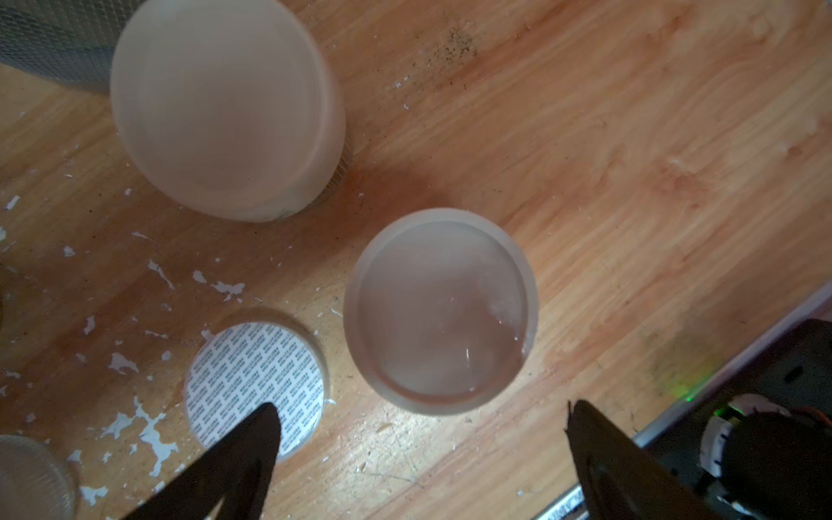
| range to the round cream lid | 13 centimetres. |
